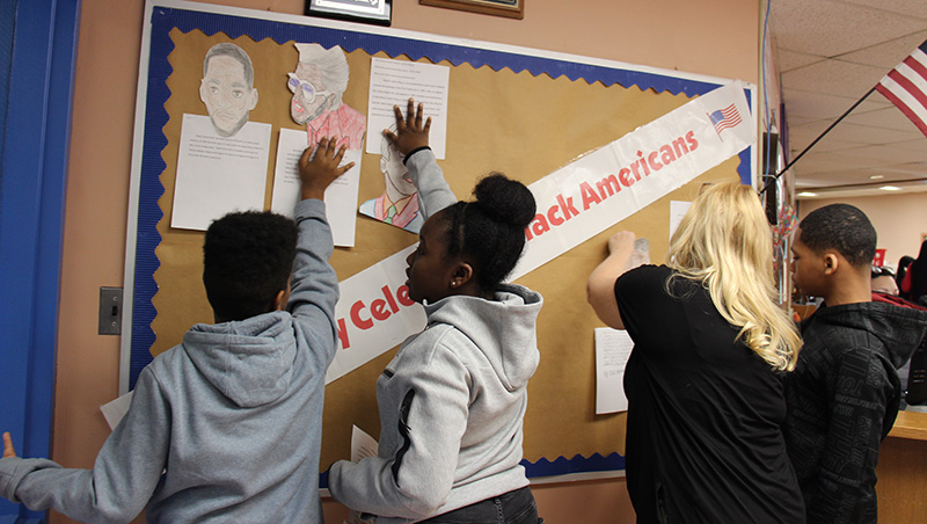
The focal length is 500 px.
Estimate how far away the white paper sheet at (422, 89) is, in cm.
135.8
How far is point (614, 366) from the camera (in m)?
1.519
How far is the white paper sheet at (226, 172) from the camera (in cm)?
124.0
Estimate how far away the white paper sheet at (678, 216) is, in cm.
157.9
